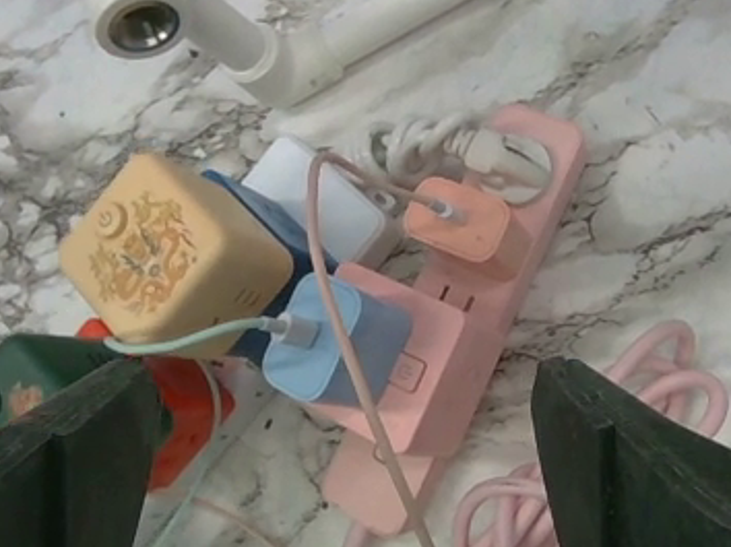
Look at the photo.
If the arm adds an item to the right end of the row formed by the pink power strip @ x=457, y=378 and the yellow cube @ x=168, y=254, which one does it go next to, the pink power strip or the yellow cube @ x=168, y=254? the pink power strip
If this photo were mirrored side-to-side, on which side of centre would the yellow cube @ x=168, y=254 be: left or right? right
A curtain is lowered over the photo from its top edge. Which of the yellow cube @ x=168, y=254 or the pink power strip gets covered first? the yellow cube
